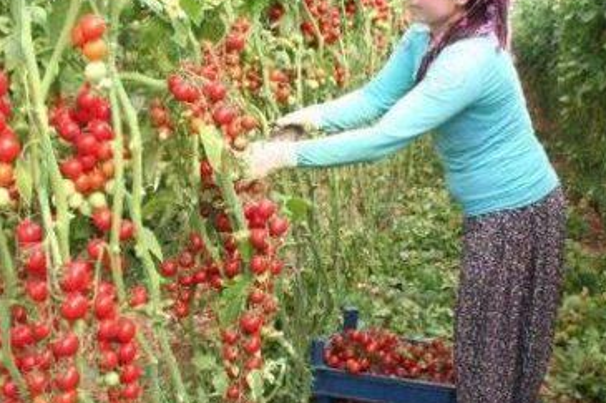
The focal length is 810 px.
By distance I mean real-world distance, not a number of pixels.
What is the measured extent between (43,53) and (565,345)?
9.29ft

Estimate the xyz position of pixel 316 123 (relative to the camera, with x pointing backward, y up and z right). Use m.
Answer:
(-2.26, 0.22, 0.04)

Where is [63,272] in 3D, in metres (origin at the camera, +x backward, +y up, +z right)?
(-1.18, -0.11, -0.35)

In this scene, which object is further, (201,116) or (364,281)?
(364,281)

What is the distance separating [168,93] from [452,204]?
4.02m

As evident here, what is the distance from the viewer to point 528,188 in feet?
7.33

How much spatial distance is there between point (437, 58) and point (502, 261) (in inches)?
23.3

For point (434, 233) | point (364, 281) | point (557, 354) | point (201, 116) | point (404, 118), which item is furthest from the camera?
point (434, 233)

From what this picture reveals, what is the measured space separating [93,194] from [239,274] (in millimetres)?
506

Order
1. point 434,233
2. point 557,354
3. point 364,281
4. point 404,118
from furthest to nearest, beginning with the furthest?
point 434,233 → point 364,281 → point 557,354 → point 404,118

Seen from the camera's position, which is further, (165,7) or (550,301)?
(550,301)

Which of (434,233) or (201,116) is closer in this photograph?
(201,116)

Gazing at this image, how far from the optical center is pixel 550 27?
7218 mm

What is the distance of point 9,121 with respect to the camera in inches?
47.4

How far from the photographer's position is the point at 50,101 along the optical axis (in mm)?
1344

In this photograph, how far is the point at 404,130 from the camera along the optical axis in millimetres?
1937

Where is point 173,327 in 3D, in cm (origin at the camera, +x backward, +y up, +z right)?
(-289, -45, -47)

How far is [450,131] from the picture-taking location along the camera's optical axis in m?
2.19

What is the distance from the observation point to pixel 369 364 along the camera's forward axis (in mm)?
2549

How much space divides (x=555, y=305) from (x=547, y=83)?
561 centimetres

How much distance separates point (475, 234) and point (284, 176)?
0.83 m

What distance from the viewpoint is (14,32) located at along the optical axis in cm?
114

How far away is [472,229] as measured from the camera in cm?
228
